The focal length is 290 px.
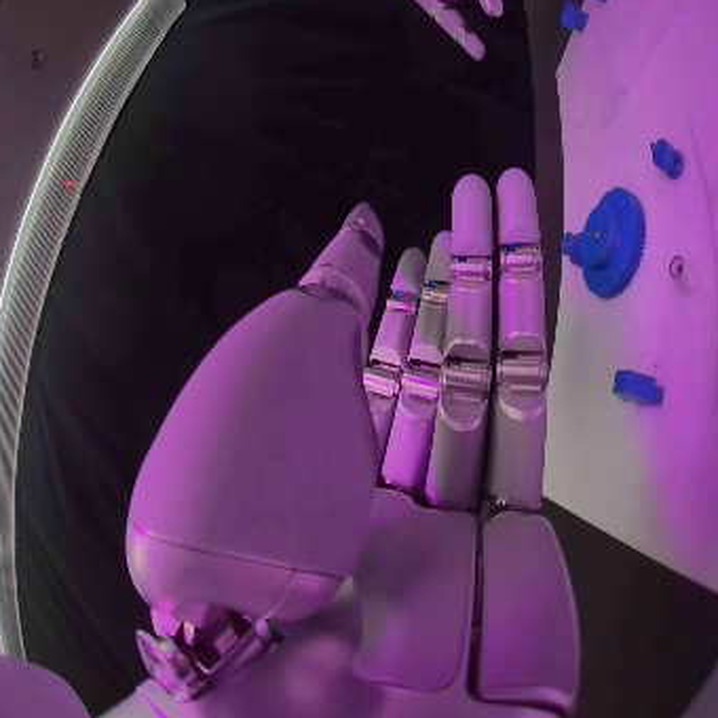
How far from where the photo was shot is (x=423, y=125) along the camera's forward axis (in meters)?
0.628

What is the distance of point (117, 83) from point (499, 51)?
1.491 meters

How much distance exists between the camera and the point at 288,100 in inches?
26.46

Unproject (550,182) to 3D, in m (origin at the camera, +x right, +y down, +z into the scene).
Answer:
(0.221, -0.150, 0.263)

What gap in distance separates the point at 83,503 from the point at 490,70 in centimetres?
166.0

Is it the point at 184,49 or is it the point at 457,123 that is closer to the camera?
the point at 457,123

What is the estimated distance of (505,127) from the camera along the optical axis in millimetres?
604

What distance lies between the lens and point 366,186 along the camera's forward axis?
2.075 feet

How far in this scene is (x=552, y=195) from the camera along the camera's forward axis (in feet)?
0.850

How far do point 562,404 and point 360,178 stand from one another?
59.7 cm

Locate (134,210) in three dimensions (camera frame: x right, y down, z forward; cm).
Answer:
(-73.3, -37.9, 70.4)

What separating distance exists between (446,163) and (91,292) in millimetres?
1147

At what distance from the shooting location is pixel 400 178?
626 millimetres

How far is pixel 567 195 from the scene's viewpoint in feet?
0.747

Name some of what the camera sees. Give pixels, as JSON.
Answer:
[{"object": "gear", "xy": [611, 246]}]

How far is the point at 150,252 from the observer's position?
0.682 m
